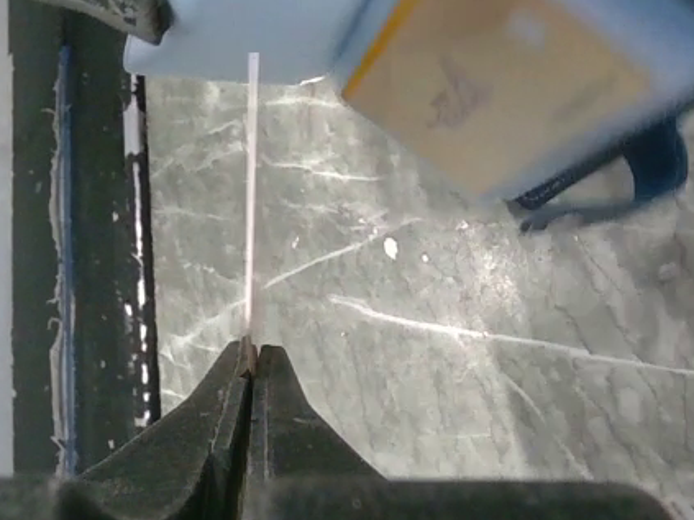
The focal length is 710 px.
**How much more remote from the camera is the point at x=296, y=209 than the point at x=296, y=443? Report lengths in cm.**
Around 21.2 cm

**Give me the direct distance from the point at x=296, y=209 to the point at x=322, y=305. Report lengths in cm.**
Around 4.4 cm

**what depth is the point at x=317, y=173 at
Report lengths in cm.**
Around 29.8 cm

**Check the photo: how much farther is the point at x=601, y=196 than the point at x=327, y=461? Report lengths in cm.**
Around 14.7 cm

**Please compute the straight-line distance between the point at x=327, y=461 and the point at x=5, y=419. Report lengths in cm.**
Around 37.8 cm

